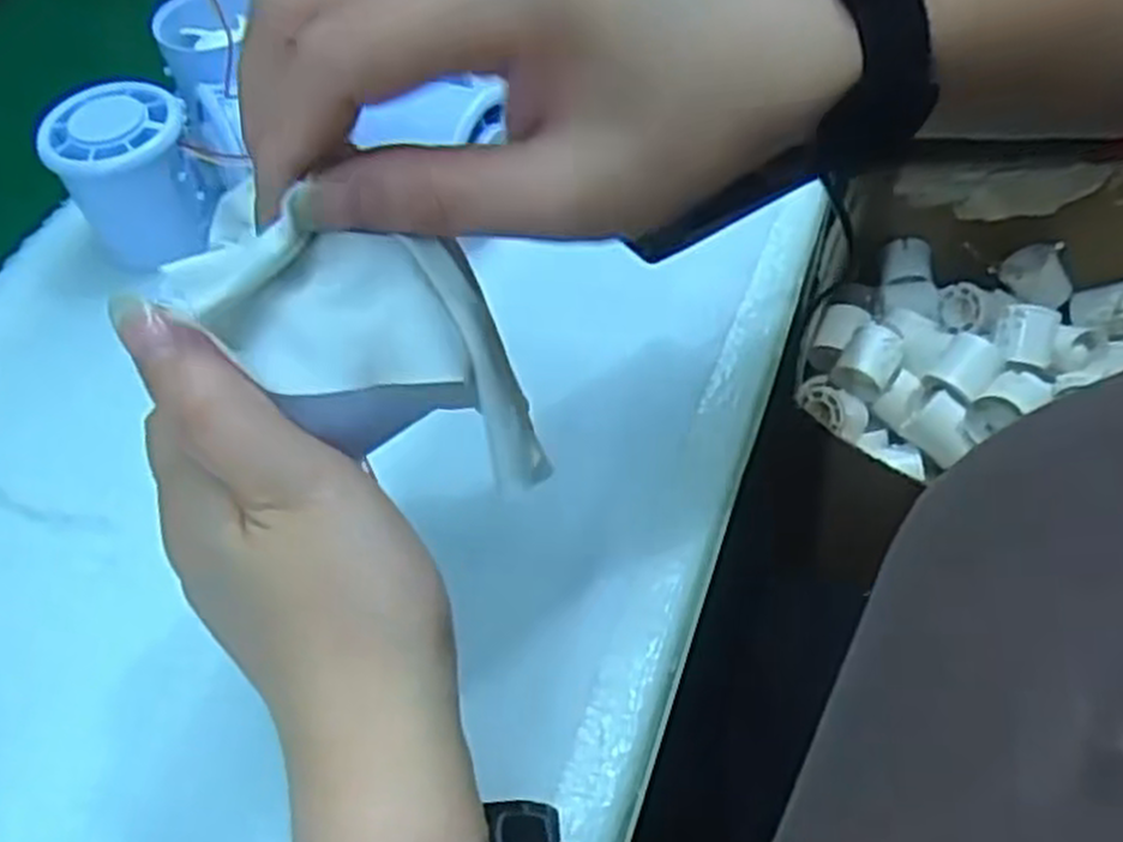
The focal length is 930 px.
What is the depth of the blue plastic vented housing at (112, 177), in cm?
39.0
